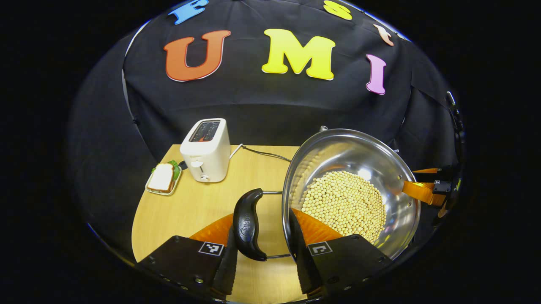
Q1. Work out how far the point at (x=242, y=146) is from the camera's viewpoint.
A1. 23.5in.

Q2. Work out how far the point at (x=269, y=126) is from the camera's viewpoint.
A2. 27.3in.

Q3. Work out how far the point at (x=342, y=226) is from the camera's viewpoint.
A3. 6.0in.

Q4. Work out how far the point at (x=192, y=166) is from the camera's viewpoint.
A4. 13.7in.

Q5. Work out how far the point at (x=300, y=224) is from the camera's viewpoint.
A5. 4.0in.

